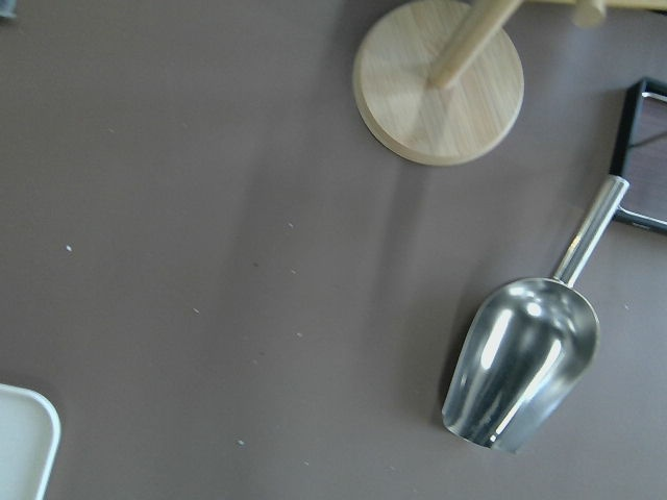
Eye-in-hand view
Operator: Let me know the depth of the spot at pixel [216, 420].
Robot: about 381 millimetres
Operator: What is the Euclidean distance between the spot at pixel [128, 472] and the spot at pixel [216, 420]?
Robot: about 76 millimetres
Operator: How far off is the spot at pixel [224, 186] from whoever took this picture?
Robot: about 399 millimetres
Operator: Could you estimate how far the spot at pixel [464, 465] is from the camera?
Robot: about 393 millimetres
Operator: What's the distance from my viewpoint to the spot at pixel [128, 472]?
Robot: about 372 millimetres
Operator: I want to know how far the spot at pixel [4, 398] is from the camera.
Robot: about 366 millimetres
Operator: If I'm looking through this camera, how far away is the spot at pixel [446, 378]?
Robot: about 399 millimetres
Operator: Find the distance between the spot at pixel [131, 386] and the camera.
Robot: about 378 millimetres
